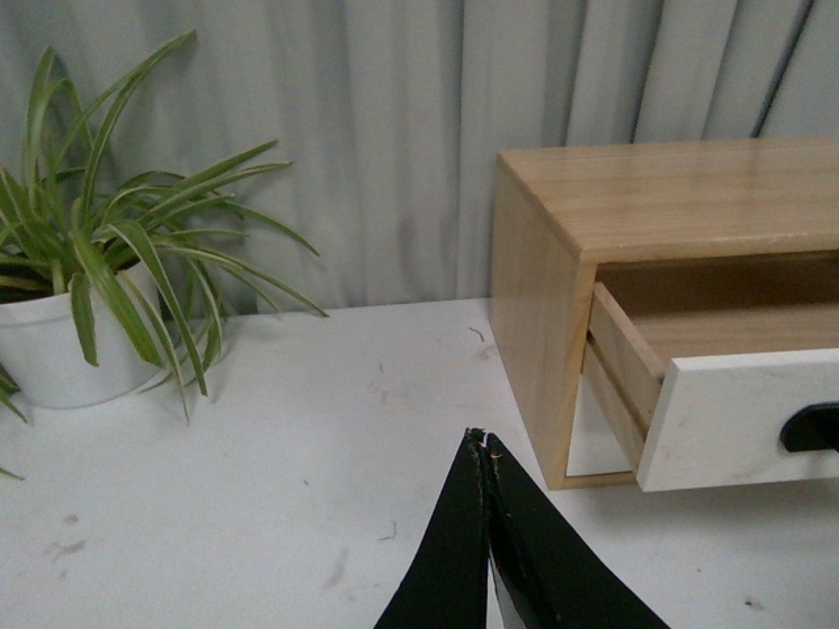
Input: am i left of the potted spider plant at [78, 302]
Yes or no?
Output: No
Input: Test item: indicate whether the drawer at [741, 419] is located left or right of the gripper. Answer in a sentence.
Output: I'd say right.
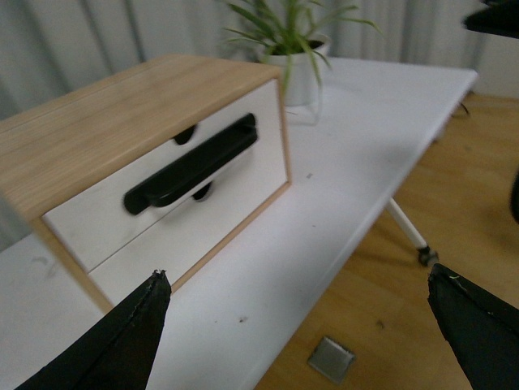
Input: am i left of the drawer at [97, 218]
Yes or no?
Output: No
